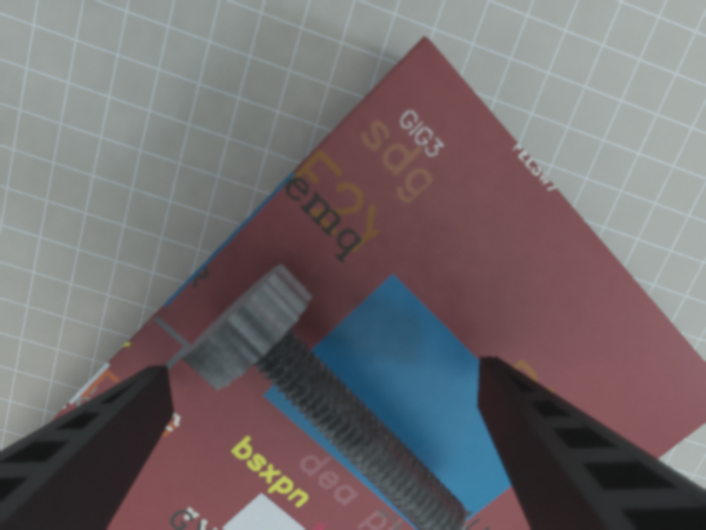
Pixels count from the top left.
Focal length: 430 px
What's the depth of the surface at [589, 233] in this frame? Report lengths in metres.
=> 0.105
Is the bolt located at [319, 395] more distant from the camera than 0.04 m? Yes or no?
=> Yes.
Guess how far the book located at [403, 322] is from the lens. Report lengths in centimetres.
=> 11.0
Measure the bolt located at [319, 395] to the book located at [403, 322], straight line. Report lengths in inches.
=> 1.2
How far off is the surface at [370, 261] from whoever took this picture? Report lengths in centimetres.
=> 10.6
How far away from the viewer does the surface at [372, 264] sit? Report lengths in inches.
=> 4.2
